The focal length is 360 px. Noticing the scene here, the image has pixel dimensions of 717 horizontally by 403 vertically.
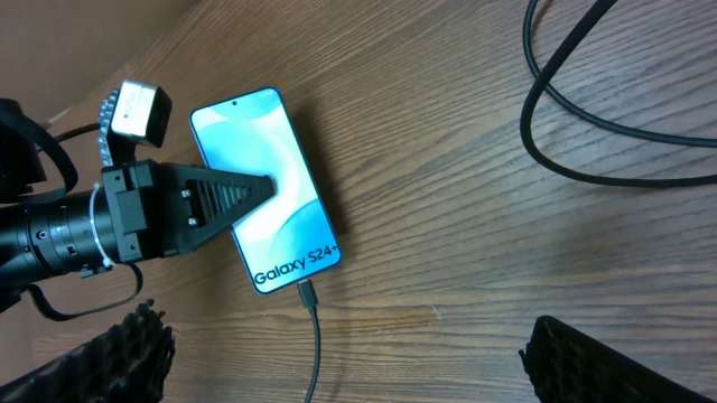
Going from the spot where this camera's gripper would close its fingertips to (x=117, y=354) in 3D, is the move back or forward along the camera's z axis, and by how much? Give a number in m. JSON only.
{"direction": "back", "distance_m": 0.023}

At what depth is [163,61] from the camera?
1.558 feet

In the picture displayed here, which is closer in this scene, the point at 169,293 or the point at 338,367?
the point at 338,367

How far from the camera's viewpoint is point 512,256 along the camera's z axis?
0.852 feet

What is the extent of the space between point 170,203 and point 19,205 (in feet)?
0.331

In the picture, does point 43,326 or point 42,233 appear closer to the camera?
point 42,233

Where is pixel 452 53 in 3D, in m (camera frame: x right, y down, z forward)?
(0.074, -0.113, 0.279)

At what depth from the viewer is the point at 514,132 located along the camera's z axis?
0.845 ft

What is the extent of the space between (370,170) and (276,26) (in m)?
0.187

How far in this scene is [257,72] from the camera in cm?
38.6

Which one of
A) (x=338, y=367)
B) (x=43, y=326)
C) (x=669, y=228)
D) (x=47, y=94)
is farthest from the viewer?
(x=43, y=326)

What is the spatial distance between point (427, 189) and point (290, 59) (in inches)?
7.59

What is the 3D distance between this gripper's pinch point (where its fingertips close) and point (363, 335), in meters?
0.247

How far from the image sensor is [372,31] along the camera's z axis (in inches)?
12.36

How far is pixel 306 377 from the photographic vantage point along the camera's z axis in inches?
14.22

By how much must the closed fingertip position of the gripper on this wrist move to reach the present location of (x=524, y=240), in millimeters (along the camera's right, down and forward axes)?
(120, -7, 161)

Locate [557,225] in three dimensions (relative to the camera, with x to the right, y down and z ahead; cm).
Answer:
(13.7, 1.7, 24.5)

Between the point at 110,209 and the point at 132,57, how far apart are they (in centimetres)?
38.4

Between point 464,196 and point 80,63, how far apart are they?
0.583 meters

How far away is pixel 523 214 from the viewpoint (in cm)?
25.6

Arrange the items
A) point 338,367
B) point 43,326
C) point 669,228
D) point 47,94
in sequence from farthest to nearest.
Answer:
point 43,326 → point 47,94 → point 338,367 → point 669,228

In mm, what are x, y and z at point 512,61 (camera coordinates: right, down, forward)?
(112, -99, 257)

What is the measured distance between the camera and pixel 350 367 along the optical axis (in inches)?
13.16

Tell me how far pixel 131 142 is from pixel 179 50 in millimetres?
236

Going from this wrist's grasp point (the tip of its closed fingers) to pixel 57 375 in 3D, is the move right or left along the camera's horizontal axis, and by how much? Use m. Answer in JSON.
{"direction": "left", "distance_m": 0.050}

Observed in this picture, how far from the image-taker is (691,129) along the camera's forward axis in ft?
0.684

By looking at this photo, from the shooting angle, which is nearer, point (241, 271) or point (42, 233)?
point (42, 233)
